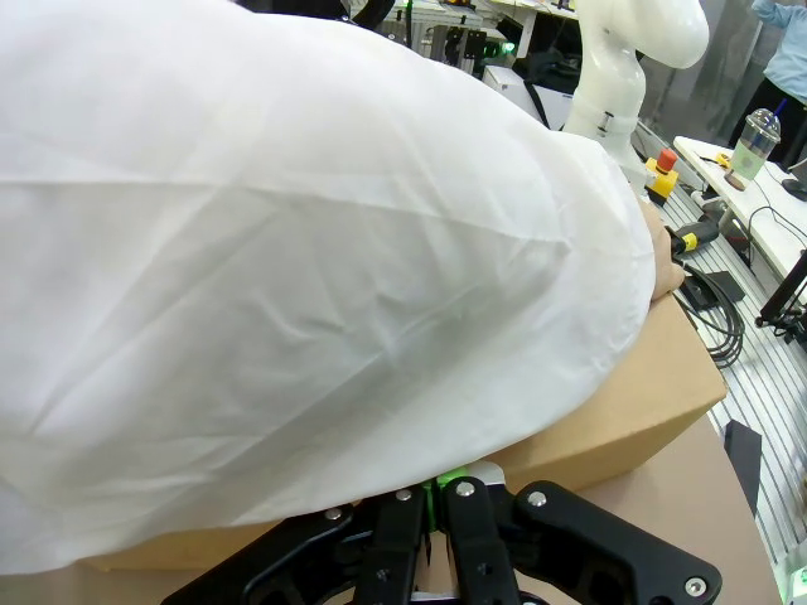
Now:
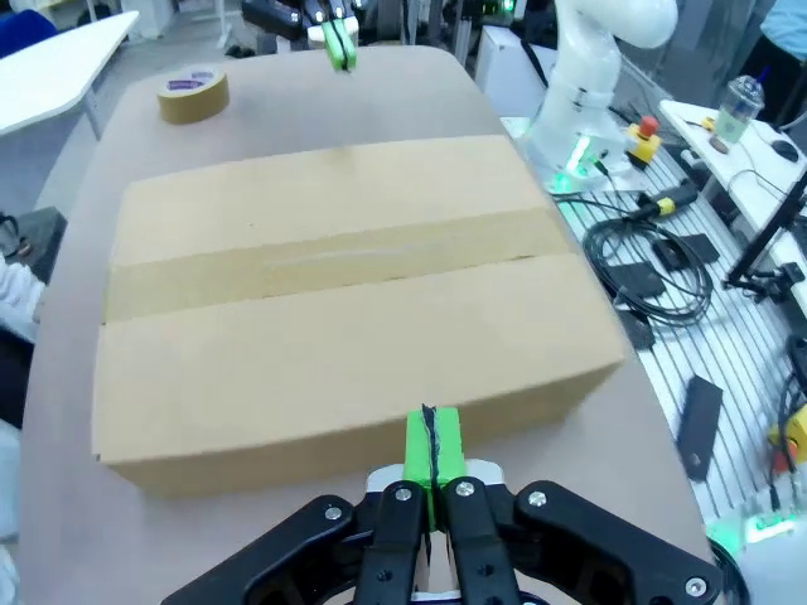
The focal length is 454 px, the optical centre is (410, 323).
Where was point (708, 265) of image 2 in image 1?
[735, 303]
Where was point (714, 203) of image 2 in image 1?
[731, 242]
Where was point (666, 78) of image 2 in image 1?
[662, 127]
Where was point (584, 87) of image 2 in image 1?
[610, 111]
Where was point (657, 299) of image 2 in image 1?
hidden
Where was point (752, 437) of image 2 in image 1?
[789, 484]
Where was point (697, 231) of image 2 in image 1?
[720, 269]
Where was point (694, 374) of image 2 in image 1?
[730, 419]
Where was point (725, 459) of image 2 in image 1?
[767, 509]
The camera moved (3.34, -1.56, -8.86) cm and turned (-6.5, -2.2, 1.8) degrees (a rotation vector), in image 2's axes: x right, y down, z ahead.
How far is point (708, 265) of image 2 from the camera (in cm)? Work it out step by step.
In image 1: (735, 303)
Lens distortion: too large to triangulate
Estimated depth ≈ 69.9 cm
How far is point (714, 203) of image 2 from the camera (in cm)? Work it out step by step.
In image 1: (731, 242)
Lens distortion: too large to triangulate
Estimated depth ≈ 81.9 cm
